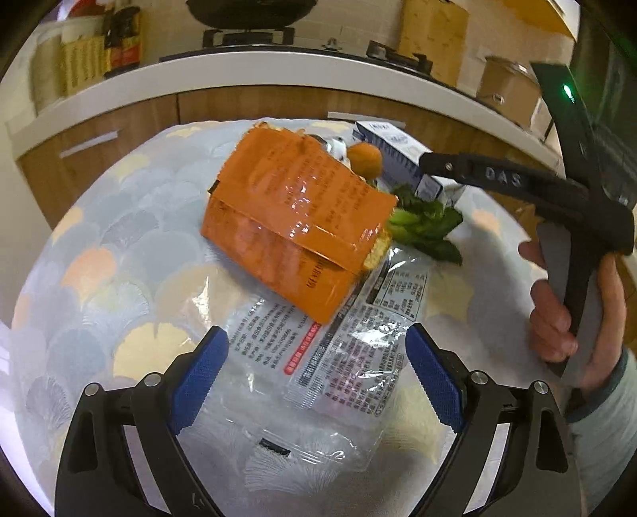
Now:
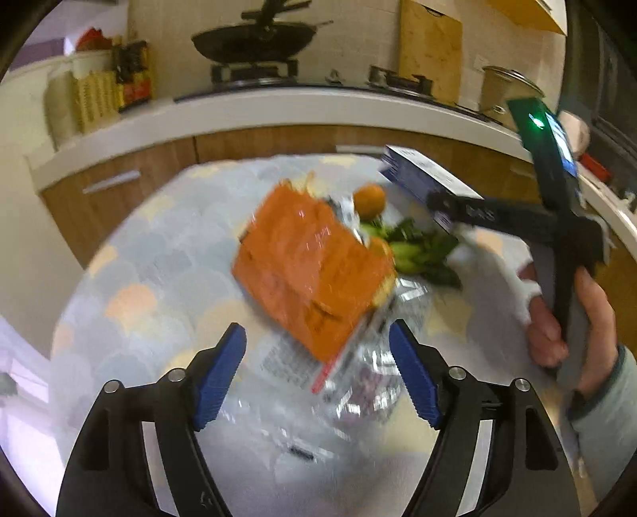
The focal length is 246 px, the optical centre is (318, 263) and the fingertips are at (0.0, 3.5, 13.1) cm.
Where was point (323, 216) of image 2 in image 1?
[311, 152]
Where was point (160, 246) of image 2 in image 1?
[127, 206]
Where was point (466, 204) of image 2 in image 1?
[485, 165]
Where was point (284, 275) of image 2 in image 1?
[266, 221]
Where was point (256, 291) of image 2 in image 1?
[231, 247]
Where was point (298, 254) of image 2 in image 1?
[282, 196]
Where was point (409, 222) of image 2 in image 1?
[408, 188]
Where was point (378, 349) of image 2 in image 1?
[369, 322]
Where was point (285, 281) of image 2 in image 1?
[267, 228]
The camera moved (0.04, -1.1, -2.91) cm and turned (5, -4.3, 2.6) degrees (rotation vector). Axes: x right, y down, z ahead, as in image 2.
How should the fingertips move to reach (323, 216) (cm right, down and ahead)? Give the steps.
Same point in image 1: (311, 152)
Lens distortion: too large to triangulate
Depth ≈ 15.0 cm
Right of the camera = (x − centre x) × depth / focal length = (323 − 318) × 15.0 / 246 = 0.3 cm
Down from the camera = (y − centre y) × depth / focal length = (216 − 263) × 15.0 / 246 = -2.9 cm
From the fingertips = (right, down, depth) − fingertips = (0.3, -2.9, 15.0) − (0.0, 3.5, 13.1) = (0.3, -6.4, 1.9) cm
Between the fingers? no
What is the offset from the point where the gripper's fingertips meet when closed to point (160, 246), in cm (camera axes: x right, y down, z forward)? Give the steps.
Same point in image 1: (127, 206)
Lens distortion: too large to triangulate
Depth ≈ 20.8 cm
Right of the camera ≈ -15.7 cm
Down from the camera ≈ -1.7 cm
From the fingertips = (right, down, depth) − fingertips = (-15.7, -1.7, 20.8) − (0.0, 3.5, 13.1) = (-15.7, -5.2, 7.7) cm
Between the fingers? no
